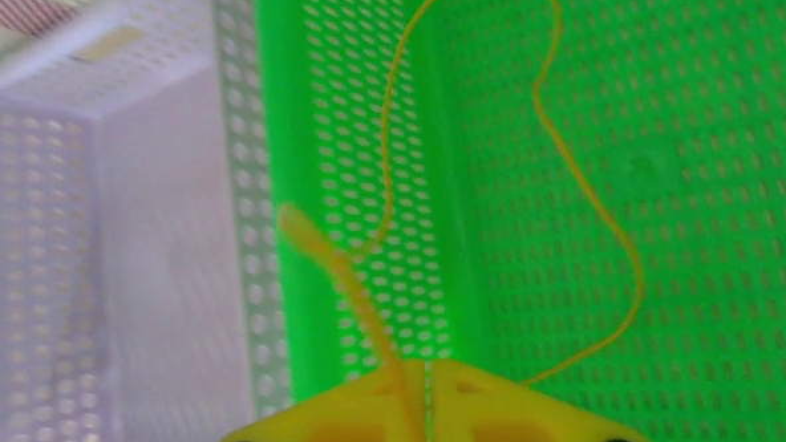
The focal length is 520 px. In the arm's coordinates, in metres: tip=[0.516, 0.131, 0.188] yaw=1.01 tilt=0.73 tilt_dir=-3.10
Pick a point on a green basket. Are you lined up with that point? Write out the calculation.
Green basket: pixel (695, 94)
Where the gripper would land if it went straight down: (592, 302)
Offset right in the image ~ 0.048 m
Offset up in the image ~ 0.091 m
Image right, in the arm's axes = (cos(yaw), sin(yaw)) = (cos(1.01), sin(1.01)) = (0.532, 0.847)
Image up, in the arm's axes = (-sin(yaw), cos(yaw)) = (-0.847, 0.532)
Move = offset right * image right + offset up * image up = 0.048 * (0.532, 0.847) + 0.091 * (-0.847, 0.532) = (-0.052, 0.089) m
New position = tip + move = (0.516, 0.131) + (-0.052, 0.089) = (0.464, 0.220) m
Length of the move = sqrt((-0.052)**2 + 0.089**2) = 0.103 m
Lined up (within 0.02 m)? 0.103 >= 0.02, so no
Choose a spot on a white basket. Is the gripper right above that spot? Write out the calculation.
White basket: pixel (142, 347)
Where the gripper would land if it went straight down: (592, 302)
Offset right in the image ~ -0.341 m
Offset up in the image ~ -0.045 m
Image right, in the arm's axes = (cos(yaw), sin(yaw)) = (cos(1.01), sin(1.01)) = (0.532, 0.847)
Image up, in the arm's axes = (-sin(yaw), cos(yaw)) = (-0.847, 0.532)
Move = offset right * image right + offset up * image up = -0.341 * (0.532, 0.847) + (-0.045) * (-0.847, 0.532) = (-0.143, -0.313) m
New position = tip + move = (0.516, 0.131) + (-0.143, -0.313) = (0.373, -0.182) m
Length of the move = sqrt((-0.143)**2 + (-0.313)**2) = 0.344 m
Lined up (within 0.02 m)? 0.344 >= 0.02, so no
